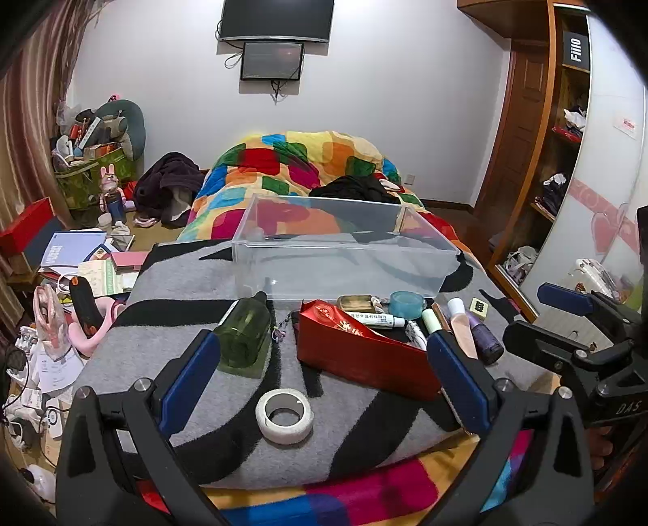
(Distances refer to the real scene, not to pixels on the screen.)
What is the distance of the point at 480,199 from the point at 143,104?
3.129 metres

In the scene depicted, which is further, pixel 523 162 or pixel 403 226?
pixel 523 162

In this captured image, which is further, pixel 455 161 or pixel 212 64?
pixel 455 161

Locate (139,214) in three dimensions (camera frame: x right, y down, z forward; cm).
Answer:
(-81.0, -20.3, 85.6)

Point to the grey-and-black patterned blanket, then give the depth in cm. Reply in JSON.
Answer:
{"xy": [170, 291], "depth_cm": 24.9}

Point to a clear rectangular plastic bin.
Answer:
(340, 247)

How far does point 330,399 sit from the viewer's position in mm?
176

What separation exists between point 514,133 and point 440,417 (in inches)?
98.52

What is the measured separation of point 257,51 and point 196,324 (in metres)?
1.711

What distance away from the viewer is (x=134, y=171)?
4.297ft

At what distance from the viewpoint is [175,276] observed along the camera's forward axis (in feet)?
0.894

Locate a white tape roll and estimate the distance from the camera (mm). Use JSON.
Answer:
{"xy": [284, 416], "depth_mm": 159}

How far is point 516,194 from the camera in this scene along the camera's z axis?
1673 millimetres

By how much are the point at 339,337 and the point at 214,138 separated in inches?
71.65

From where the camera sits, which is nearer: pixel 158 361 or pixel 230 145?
pixel 158 361

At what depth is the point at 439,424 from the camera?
156 mm

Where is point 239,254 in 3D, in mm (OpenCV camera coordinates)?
(-81, -6, 231)

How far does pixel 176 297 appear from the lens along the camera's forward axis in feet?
0.808

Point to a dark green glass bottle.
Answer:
(243,336)

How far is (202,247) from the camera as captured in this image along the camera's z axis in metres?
0.351

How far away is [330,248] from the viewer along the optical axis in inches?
9.60
